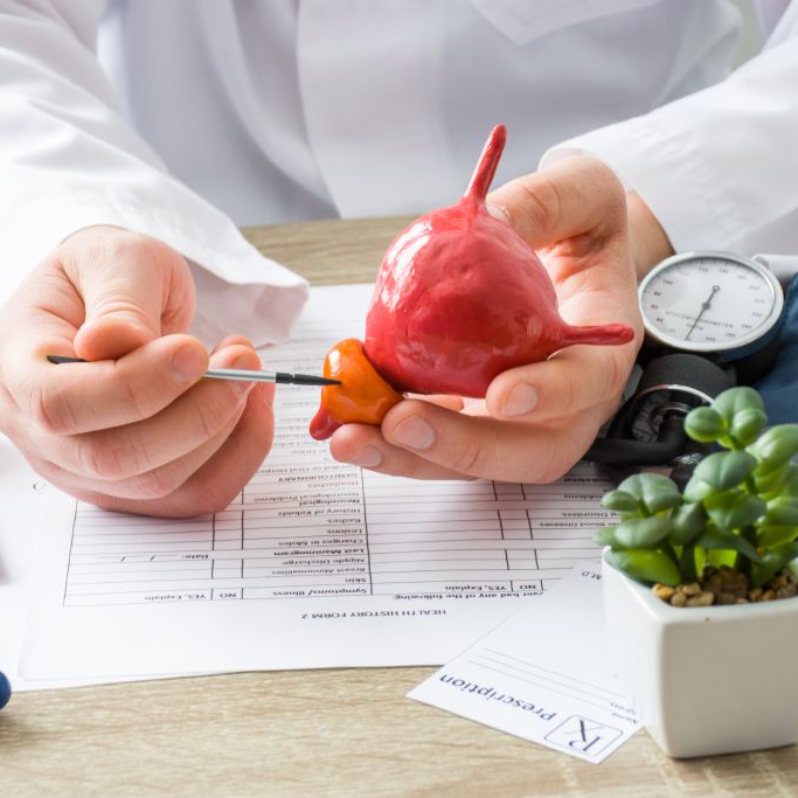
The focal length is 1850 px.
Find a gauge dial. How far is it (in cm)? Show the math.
Location: (709, 302)
Endpoints: (640, 302), (783, 303)
Apparent size = sqrt((783 - 640)^2 + (303 - 302)^2) = 143 px
Physical size ≈ 5.4 cm
Distance = focal length * physical size / apparent size = 1850 * 5.4 / 143 = 69.9 cm
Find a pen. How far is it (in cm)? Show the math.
Location: (234, 373)
Endpoints: (47, 359), (339, 383)
Apparent size = sqrt((339 - 47)^2 + (383 - 359)^2) = 293 px
Physical size ≈ 9.5 cm
Distance = focal length * physical size / apparent size = 1850 * 9.5 / 293 = 60.0 cm
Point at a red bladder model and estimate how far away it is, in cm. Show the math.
Location: (451, 311)
Endpoints: (310, 431), (529, 247)
Apparent size = sqrt((529 - 310)^2 + (431 - 247)^2) = 286 px
Physical size ≈ 9.1 cm
Distance = focal length * physical size / apparent size = 1850 * 9.1 / 286 = 58.9 cm
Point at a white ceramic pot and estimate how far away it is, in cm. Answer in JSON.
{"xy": [720, 664], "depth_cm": 50.6}
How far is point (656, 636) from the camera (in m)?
0.501
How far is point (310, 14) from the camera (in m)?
0.920
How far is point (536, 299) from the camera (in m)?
0.585
